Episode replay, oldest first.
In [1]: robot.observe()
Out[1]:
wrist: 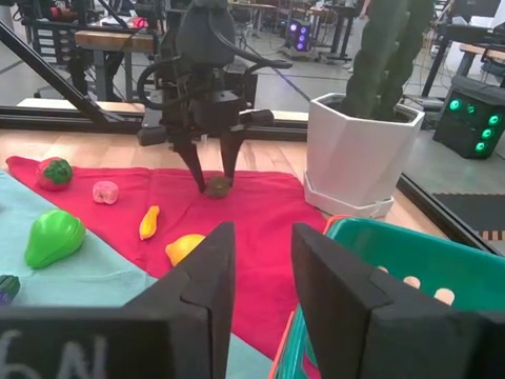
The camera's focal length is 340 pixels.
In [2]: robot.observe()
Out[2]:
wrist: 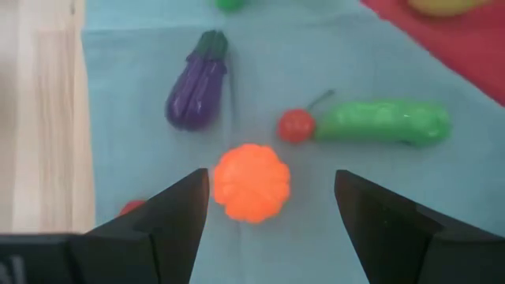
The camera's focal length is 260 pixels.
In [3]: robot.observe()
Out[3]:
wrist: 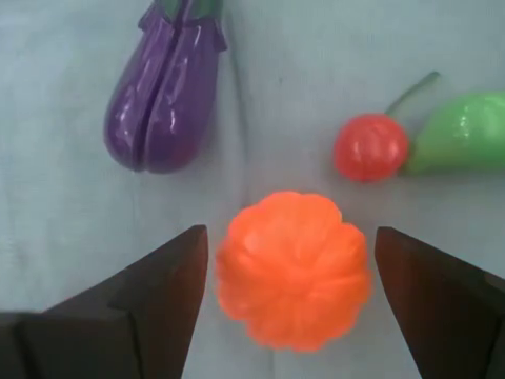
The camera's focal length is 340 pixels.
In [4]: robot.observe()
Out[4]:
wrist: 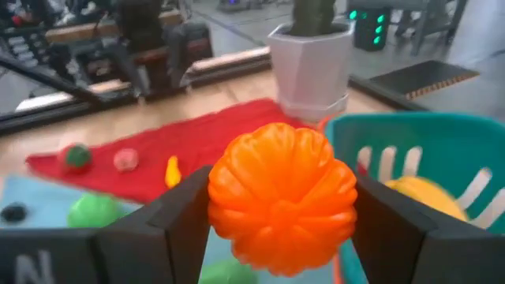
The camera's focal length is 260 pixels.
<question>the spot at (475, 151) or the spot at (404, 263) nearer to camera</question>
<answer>the spot at (404, 263)</answer>
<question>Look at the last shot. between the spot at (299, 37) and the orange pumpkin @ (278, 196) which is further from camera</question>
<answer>the spot at (299, 37)</answer>
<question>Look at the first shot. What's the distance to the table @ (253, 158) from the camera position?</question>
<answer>24.2 inches</answer>
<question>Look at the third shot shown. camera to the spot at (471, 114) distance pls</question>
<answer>4.1 inches</answer>
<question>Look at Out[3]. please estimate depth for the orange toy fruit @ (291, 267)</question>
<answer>3.8 inches</answer>
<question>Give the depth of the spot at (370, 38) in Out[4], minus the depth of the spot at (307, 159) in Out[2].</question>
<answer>114.2 inches</answer>
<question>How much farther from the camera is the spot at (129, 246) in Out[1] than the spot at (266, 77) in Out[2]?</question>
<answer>6.7 inches</answer>
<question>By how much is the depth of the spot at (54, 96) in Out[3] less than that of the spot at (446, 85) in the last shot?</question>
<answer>82.6 inches</answer>
